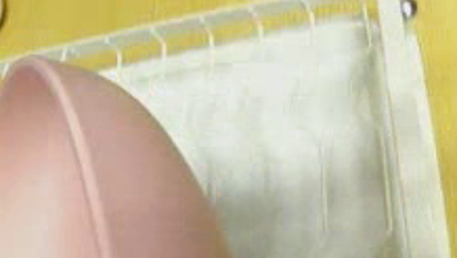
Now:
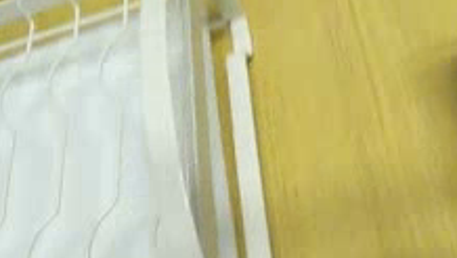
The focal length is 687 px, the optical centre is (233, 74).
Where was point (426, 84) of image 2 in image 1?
out of view
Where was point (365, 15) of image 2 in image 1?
out of view
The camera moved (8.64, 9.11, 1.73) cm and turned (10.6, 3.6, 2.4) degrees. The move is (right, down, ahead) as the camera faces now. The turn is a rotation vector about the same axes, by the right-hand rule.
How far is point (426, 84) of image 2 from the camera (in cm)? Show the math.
Same point in image 1: out of view, so can't triangulate
Depth by eye ≈ 35.0 cm
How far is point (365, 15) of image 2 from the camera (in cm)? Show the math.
Same point in image 1: out of view, so can't triangulate
Depth by eye ≈ 40.1 cm
